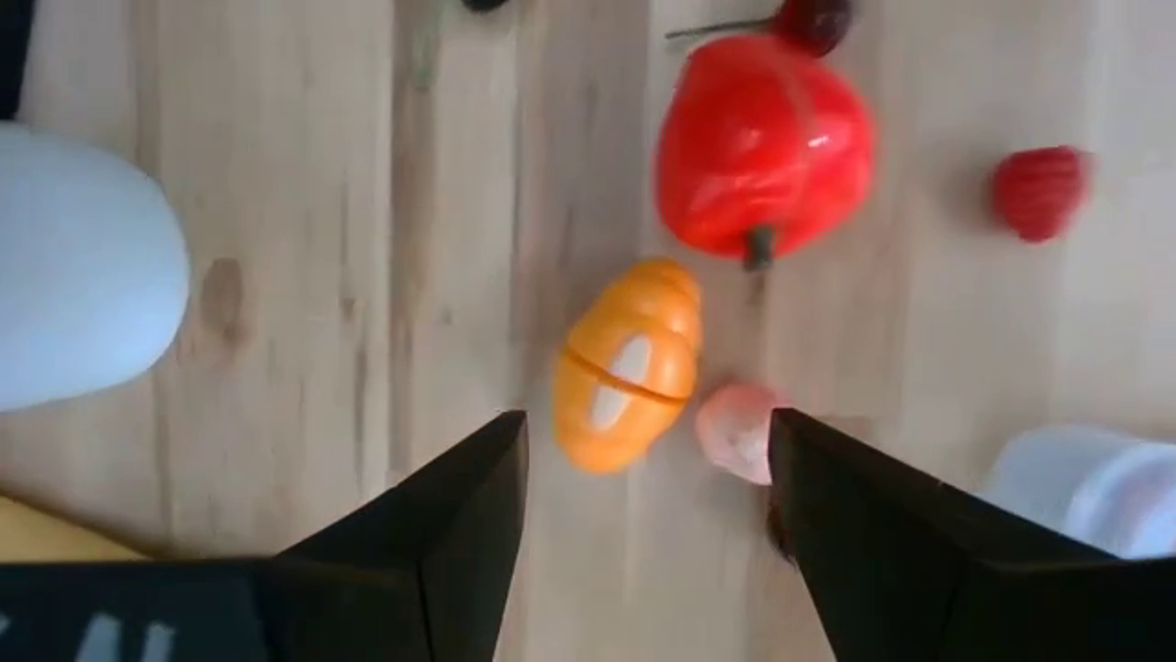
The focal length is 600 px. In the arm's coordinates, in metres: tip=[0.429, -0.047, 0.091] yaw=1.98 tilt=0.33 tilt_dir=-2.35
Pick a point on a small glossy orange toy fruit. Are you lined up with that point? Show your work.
Small glossy orange toy fruit: pixel (627, 366)
Spot straight below the gripper: (665, 383)
Offset right in the picture ≈ -0.011 m
Offset up in the picture ≈ 0.005 m
Picture right, in the arm's axes = (cos(yaw), sin(yaw)) = (cos(1.98), sin(1.98)) = (-0.398, 0.917)
Picture up, in the arm's axes = (-sin(yaw), cos(yaw)) = (-0.917, -0.398)
Move = offset right × picture right + offset up × picture up = -0.011 × (-0.398, 0.917) + 0.005 × (-0.917, -0.398) = (0.000, -0.012) m
New position = tip + move = (0.429, -0.047) + (0.000, -0.012) = (0.429, -0.059) m
Length of the move = √(0.000² + (-0.012)²) = 0.012 m
Lined up (within 0.02 m)? 0.012 < 0.02, so yes
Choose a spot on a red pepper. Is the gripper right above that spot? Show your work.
Red pepper: pixel (765, 148)
Spot straight below the gripper: (665, 383)
Offset right in the picture ≈ 0.024 m
Offset up in the picture ≈ 0.060 m
Picture right, in the arm's axes = (cos(yaw), sin(yaw)) = (cos(1.98), sin(1.98)) = (-0.398, 0.917)
Picture up, in the arm's axes = (-sin(yaw), cos(yaw)) = (-0.917, -0.398)
Move = offset right × picture right + offset up × picture up = 0.024 × (-0.398, 0.917) + 0.060 × (-0.917, -0.398) = (-0.065, -0.002) m
New position = tip + move = (0.429, -0.047) + (-0.065, -0.002) = (0.364, -0.049) m
Length of the move = √((-0.065)² + (-0.002)²) = 0.065 m
Lined up (within 0.02 m)? 0.065 ≥ 0.02, so no
